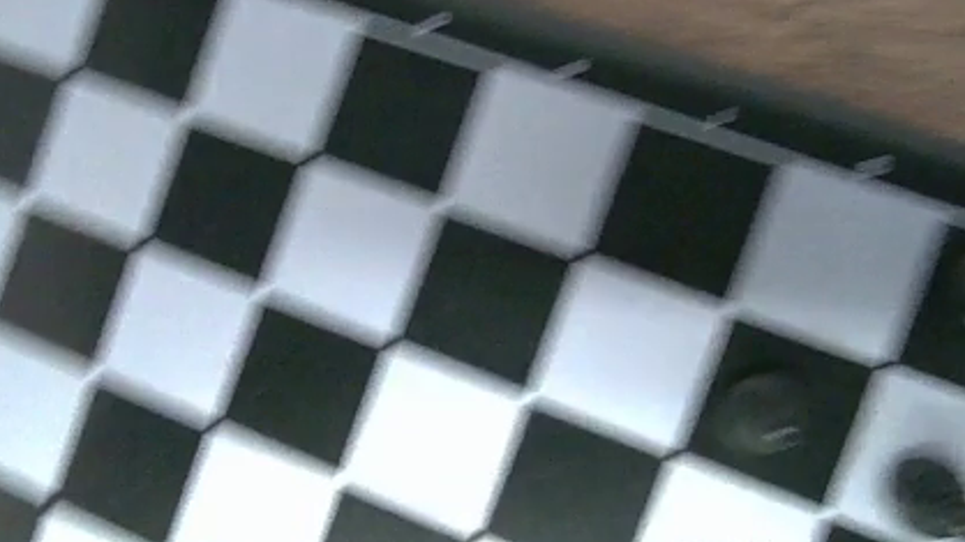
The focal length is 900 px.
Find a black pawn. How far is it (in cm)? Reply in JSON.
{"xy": [933, 501], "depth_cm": 17.0}
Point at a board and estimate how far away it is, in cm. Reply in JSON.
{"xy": [430, 303], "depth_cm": 19.3}
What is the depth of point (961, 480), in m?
0.170
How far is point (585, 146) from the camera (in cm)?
18.8
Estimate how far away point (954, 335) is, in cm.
17.4
